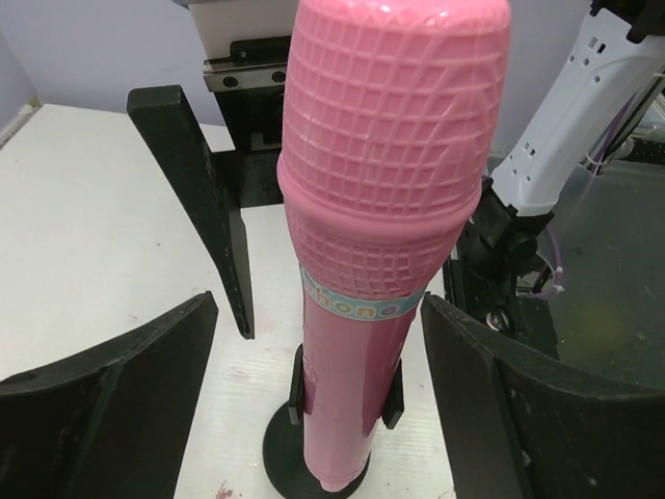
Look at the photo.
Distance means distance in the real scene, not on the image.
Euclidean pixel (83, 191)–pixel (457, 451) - 662 mm
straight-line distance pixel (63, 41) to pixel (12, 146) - 194 mm
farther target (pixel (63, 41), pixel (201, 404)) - pixel (63, 41)
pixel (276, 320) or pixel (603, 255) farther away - pixel (603, 255)
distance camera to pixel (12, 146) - 651 mm
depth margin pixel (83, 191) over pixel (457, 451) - 498 mm
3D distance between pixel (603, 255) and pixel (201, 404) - 609 mm
